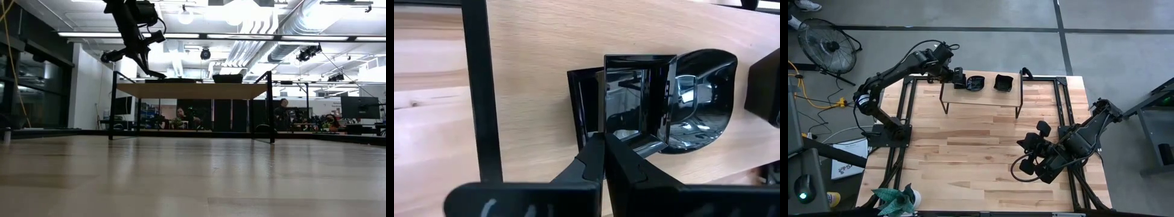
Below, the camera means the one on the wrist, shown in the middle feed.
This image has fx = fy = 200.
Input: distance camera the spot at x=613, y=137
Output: roughly 4.0 inches
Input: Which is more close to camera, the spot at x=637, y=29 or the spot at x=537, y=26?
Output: the spot at x=537, y=26
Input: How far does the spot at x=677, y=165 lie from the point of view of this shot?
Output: roughly 8.1 inches
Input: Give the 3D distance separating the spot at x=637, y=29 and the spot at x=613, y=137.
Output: roughly 4.1 inches
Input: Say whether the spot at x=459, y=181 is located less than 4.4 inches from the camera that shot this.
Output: no
